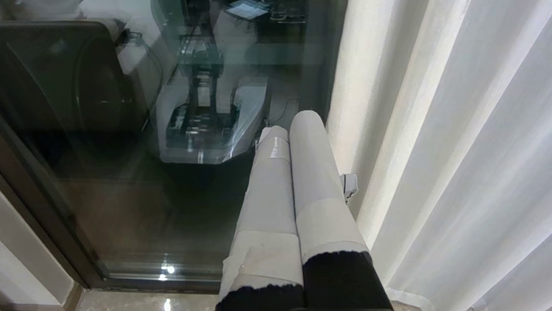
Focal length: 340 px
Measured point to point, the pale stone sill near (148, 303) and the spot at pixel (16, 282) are 15 in apart.
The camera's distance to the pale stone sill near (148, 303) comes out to 43 in.
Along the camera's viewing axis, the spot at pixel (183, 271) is 44 in out.
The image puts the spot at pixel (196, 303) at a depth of 43 in.
